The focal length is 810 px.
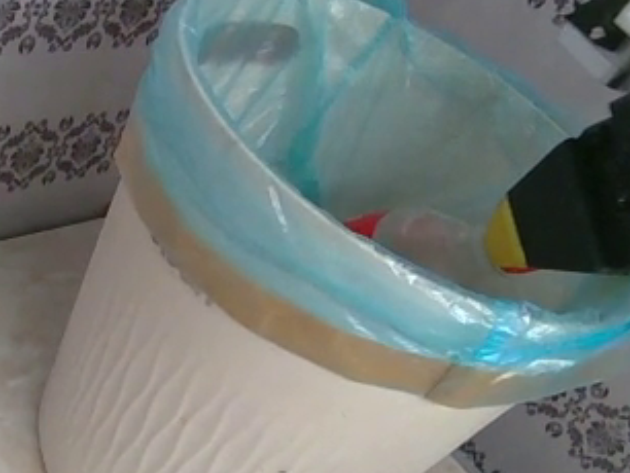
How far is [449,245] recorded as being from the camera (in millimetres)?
510

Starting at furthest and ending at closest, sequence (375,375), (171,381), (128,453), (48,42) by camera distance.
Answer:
(48,42) → (128,453) → (171,381) → (375,375)

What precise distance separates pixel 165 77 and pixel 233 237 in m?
0.078

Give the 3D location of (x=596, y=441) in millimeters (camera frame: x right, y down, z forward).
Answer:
(229, 171, 713)

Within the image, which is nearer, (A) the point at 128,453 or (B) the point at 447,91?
(A) the point at 128,453

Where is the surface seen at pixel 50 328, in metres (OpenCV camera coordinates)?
(-0.202, 0.070, 0.596)

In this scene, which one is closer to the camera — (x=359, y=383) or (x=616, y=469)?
(x=359, y=383)

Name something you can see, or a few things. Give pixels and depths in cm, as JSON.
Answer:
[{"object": "bin", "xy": [221, 393], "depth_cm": 36.9}]

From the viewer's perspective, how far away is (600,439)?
2.331 feet

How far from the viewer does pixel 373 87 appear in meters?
0.534

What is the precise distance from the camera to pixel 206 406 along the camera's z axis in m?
0.376

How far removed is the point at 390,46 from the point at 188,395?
263 mm

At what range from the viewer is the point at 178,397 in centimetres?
38.2

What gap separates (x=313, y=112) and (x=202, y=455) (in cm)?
24.1

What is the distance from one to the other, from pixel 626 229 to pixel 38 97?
41.9 cm

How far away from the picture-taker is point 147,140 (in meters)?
0.344

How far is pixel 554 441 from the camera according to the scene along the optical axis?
28.92 inches

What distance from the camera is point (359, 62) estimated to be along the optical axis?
527 millimetres
